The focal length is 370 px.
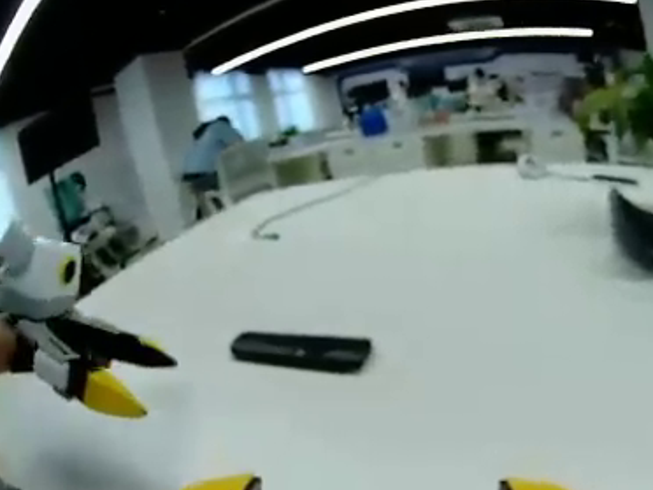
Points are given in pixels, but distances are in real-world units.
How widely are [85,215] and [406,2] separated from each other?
167.89 inches

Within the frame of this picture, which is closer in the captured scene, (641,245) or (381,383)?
(381,383)

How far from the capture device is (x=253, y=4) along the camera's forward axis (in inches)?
130.56

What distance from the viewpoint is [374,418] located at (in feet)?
0.801

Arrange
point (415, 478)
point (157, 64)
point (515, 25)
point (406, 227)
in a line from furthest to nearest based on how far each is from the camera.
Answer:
point (515, 25)
point (157, 64)
point (406, 227)
point (415, 478)

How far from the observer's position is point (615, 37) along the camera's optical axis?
3351mm

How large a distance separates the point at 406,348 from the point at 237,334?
0.202 metres

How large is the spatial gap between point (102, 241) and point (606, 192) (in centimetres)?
243.2

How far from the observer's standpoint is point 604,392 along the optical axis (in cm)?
19.4

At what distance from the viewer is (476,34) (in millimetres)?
4417

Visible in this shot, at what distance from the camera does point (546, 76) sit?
166.77 inches

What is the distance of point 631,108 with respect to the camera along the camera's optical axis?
359 mm

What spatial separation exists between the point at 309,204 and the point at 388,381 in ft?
2.433

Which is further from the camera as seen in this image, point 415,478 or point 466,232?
point 466,232

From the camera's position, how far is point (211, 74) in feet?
15.832

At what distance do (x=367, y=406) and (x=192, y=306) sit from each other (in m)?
0.361

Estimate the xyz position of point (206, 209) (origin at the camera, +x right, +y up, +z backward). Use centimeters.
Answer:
(-101.6, 31.4, -303.3)

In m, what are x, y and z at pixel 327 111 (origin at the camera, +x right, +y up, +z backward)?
(-0.030, 2.124, -5.658)

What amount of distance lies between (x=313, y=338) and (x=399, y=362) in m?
0.087

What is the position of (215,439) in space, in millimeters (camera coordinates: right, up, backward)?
(-94, -151, -259)

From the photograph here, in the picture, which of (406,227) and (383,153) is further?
(383,153)

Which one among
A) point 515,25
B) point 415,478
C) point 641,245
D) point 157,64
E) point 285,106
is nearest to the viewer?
point 415,478

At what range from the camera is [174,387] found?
34.2 cm
